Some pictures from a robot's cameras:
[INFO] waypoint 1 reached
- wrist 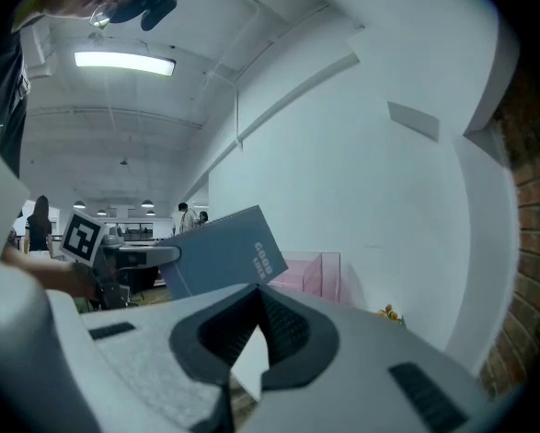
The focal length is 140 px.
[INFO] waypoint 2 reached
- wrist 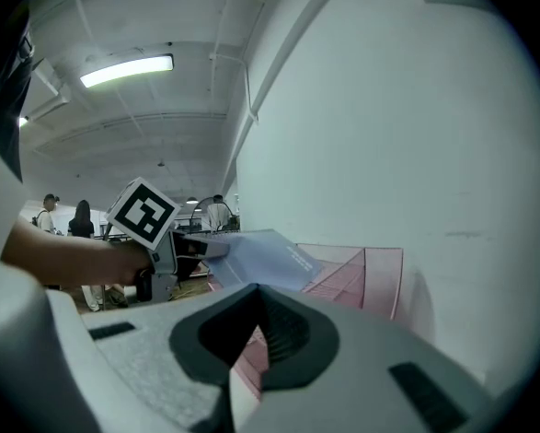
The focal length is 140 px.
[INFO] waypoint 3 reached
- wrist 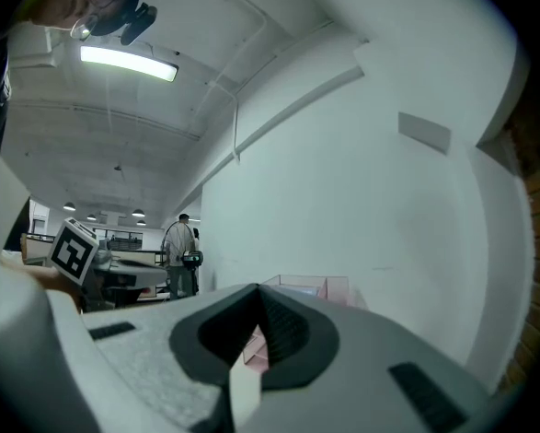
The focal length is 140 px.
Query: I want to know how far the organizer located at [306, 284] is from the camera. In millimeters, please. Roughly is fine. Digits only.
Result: 589
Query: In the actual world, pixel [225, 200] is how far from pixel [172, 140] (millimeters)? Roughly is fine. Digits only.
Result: 2353
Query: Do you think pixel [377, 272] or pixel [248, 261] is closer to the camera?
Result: pixel [377, 272]
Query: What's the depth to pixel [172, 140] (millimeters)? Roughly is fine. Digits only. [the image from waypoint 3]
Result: 2346
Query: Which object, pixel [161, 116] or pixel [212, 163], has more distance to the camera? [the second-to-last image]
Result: pixel [212, 163]
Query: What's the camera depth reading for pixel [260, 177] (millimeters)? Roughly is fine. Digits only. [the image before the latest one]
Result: 1112
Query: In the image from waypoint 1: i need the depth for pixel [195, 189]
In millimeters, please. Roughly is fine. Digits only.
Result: 2790
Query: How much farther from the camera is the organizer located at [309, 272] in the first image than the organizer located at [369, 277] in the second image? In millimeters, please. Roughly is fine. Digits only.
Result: 176
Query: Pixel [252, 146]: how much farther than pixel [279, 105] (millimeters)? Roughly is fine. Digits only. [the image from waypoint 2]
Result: 516
